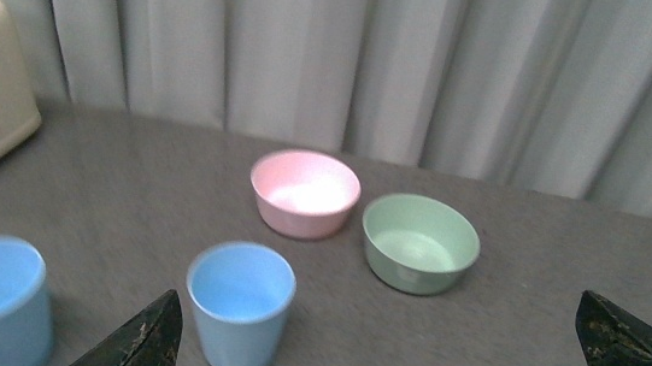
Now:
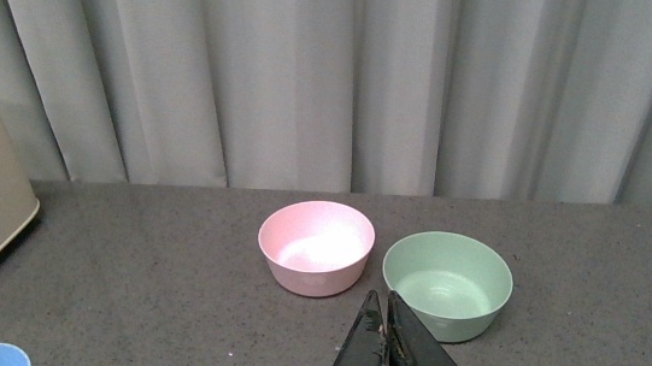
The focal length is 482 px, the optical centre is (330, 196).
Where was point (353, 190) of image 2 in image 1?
[344, 150]
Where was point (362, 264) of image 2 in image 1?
[344, 215]
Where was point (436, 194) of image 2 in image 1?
[421, 166]
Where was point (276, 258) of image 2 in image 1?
[266, 196]
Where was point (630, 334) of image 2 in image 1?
[574, 310]
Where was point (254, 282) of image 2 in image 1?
[241, 217]
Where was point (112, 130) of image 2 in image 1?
[120, 56]
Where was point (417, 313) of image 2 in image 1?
[388, 262]
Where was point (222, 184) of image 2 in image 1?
[219, 126]
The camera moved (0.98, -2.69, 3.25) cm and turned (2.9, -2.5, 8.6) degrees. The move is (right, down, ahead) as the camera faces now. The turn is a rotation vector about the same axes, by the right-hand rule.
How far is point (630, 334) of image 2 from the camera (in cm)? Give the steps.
Same point in image 1: (574, 310)
Lens distortion: small
With the camera's turn undone = (574, 310) rotated by (-2.9, 2.5, -8.6) degrees = (621, 298)
Disparity in y = 298 − 334 = -36 px
Pixels from centre = 298 − 196 = 102 px
Depth = (focal length × move down − pixels from centre × move ahead) ÷ disparity = (482 × (-2.69) − 102 × 3.25) ÷ (-36) = (-1296.58 − 331.5) ÷ (-36) = -1628.08 ÷ (-36) = 45.2 cm
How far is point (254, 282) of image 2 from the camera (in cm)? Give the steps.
Same point in image 1: (241, 217)
Lens distortion: small
With the camera's turn undone = (241, 217) rotated by (-2.9, 2.5, -8.6) degrees = (268, 253)
Disparity in y = 253 − 282 = -29 px
Pixels from centre = 253 − 196 = 57 px
Depth = (focal length × move down − pixels from centre × move ahead) ÷ disparity = (482 × (-2.69) − 57 × 3.25) ÷ (-29) = (-1296.58 − 185.25) ÷ (-29) = -1481.83 ÷ (-29) = 51.1 cm
